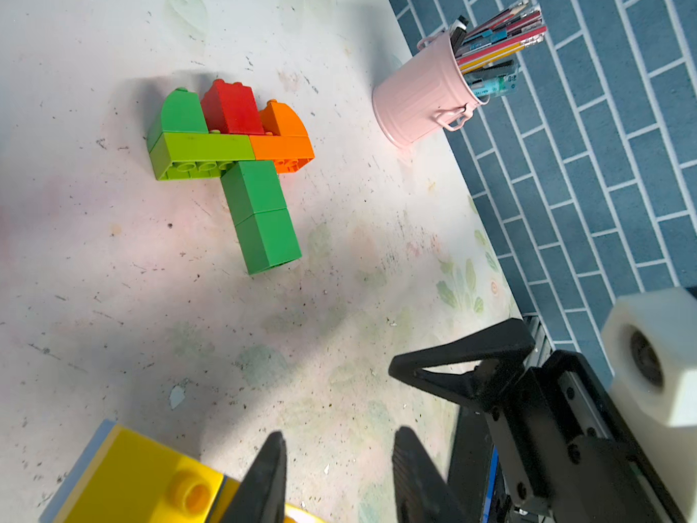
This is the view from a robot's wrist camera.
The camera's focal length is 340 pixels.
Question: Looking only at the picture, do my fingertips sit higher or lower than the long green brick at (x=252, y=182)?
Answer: The fingertips are lower in the picture.

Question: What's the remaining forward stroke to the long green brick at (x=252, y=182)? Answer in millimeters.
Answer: Approximately 186 millimeters.

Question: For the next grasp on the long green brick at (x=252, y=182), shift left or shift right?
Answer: Easy: left.

